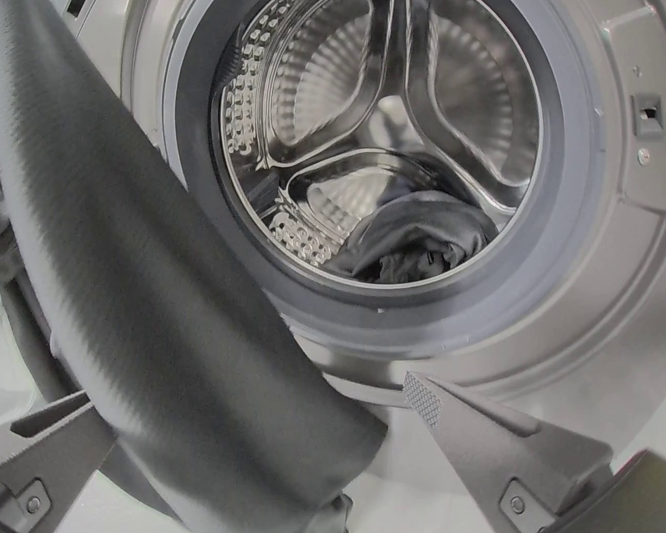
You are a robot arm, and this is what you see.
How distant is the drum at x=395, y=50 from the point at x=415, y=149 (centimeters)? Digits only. 15.3
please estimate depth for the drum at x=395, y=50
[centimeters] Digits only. 32.7
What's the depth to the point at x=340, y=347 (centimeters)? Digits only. 24.6
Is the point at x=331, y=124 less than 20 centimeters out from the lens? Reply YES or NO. NO
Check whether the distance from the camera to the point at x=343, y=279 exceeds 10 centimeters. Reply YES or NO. YES
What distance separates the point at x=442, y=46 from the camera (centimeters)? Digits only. 31.0
